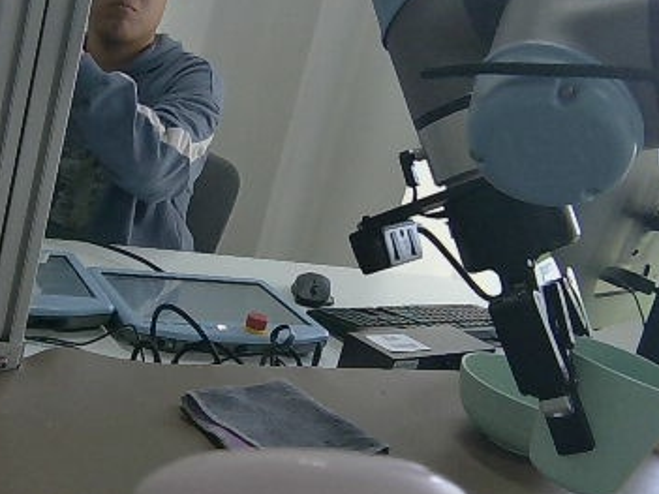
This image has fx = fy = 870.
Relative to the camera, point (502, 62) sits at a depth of 19.8 inches.
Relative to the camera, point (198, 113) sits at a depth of 59.9 inches.
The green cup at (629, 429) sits 22.0 inches from the camera.
